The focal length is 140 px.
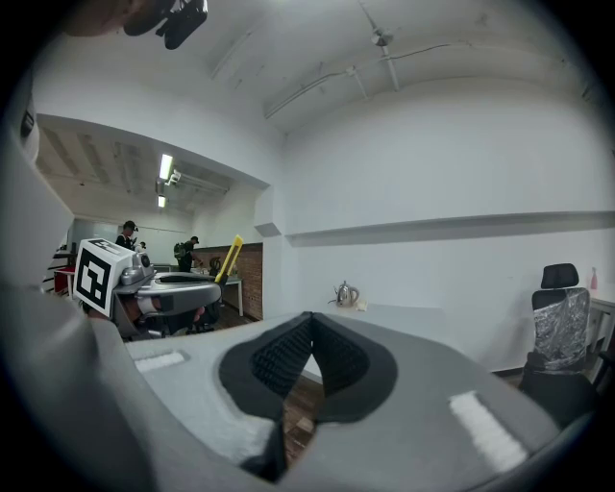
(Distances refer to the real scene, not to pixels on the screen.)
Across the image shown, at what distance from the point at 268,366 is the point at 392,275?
1.281m

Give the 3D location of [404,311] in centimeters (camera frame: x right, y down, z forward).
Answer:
(70.2, 51.6, 93.8)

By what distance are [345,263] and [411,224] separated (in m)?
0.684

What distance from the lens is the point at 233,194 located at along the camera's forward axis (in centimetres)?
275.3

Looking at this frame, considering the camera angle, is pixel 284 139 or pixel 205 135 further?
pixel 284 139

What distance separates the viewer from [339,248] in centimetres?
141.6

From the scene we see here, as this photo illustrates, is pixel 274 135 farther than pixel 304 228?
Yes

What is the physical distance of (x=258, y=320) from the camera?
7.040 feet

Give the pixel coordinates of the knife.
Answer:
[229,258]

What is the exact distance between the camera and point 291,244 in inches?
68.75

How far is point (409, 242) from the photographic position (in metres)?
1.048

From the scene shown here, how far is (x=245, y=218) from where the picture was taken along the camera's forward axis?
2364 mm

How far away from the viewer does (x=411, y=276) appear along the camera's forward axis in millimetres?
1024

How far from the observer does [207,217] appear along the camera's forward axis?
3738 millimetres

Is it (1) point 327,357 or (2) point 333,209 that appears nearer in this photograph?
(1) point 327,357

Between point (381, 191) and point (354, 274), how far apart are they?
2.512 feet

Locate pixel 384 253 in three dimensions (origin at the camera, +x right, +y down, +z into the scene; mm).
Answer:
(625, 78, 1164)

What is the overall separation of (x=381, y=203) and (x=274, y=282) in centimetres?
141.4
